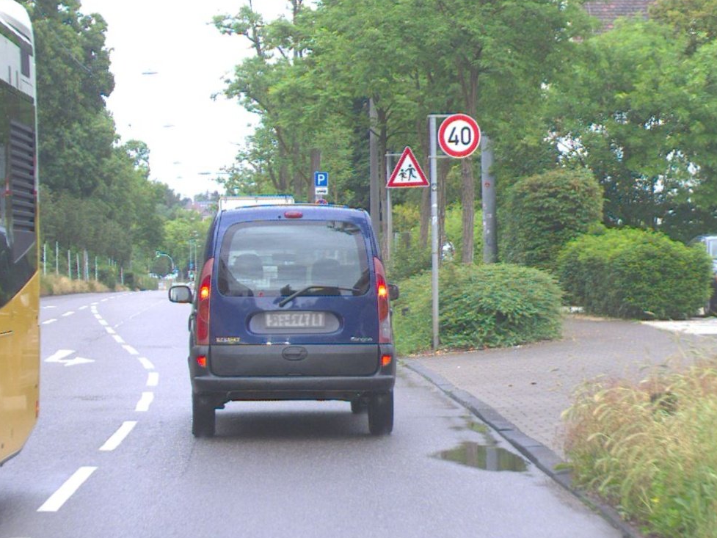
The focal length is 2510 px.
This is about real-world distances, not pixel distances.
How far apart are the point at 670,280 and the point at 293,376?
2228cm

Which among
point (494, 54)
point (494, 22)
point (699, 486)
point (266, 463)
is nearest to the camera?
point (699, 486)

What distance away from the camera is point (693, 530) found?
39.1 ft

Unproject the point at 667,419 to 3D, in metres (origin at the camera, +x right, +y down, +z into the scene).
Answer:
(1.67, 0.80, 13.52)

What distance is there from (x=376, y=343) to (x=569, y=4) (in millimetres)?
18099

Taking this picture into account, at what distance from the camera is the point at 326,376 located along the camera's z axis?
18989 millimetres

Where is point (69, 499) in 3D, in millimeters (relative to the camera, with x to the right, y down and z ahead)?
(-1740, 1375, 15164)

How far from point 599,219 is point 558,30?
1720cm

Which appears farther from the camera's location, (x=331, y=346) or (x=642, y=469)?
(x=331, y=346)

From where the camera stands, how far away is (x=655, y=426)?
13.5m

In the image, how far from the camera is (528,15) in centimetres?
3557

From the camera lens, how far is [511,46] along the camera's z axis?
35129mm

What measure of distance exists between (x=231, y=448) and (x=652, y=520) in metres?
6.49

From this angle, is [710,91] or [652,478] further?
[710,91]

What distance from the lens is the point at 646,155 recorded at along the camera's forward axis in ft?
191

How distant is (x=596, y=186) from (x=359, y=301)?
34.5m

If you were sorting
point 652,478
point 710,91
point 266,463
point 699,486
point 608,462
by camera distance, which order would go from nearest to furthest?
point 699,486 < point 652,478 < point 608,462 < point 266,463 < point 710,91

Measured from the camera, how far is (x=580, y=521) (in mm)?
13845

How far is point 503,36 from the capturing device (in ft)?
116

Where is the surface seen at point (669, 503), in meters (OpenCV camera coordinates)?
(1.57, 1.18, 12.70)

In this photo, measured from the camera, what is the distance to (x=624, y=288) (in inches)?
1695

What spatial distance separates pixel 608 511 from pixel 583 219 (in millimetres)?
39427

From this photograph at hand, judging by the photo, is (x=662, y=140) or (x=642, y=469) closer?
(x=642, y=469)
